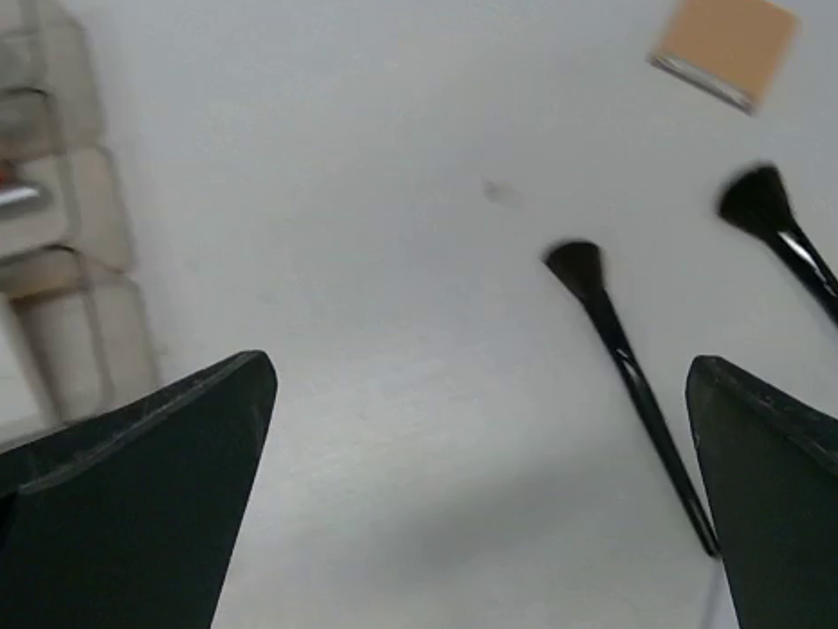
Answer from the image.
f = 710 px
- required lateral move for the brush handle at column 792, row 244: right
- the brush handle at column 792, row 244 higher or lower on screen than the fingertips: higher
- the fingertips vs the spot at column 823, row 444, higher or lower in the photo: higher
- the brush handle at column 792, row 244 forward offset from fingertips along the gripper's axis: 0.178 meters
